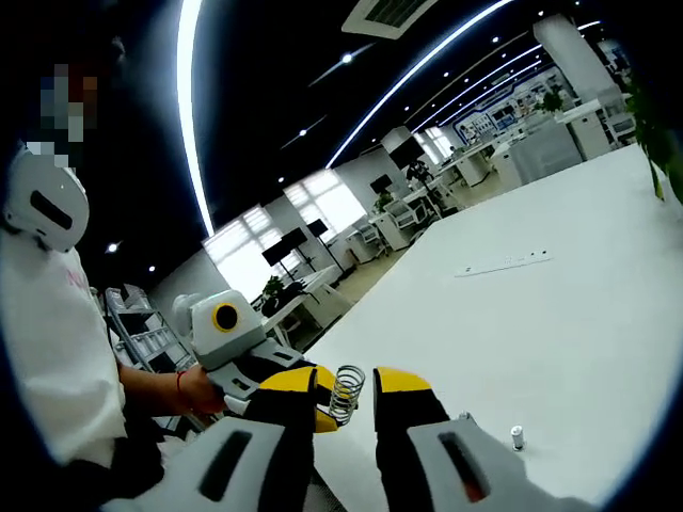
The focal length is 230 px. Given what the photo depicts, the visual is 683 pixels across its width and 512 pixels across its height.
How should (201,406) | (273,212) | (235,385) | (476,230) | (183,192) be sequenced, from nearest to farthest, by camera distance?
1. (235,385)
2. (201,406)
3. (476,230)
4. (183,192)
5. (273,212)

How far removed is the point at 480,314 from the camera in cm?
39.1

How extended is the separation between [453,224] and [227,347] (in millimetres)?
1078

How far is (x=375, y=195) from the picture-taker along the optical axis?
19.640 feet

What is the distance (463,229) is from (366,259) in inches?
164.55

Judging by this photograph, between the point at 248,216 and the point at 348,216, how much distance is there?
2.46 meters

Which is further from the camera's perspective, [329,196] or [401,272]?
[329,196]

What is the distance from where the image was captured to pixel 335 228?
5.41m

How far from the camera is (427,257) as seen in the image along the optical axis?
87.6 centimetres

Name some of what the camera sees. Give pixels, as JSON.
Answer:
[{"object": "small upright metal pin", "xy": [515, 435]}]

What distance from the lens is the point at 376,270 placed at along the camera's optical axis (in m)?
4.09

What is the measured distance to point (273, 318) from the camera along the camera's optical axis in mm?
2082

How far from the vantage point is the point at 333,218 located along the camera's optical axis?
5.44 m

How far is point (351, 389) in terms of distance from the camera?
10.0cm

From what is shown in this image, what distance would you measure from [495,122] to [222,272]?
28.117 feet

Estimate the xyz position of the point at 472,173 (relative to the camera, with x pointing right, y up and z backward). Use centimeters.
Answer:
(307.1, 220.6, -451.7)

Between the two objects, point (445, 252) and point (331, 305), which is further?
point (331, 305)

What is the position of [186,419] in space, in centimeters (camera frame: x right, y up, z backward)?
(-144.5, -141.2, -127.2)
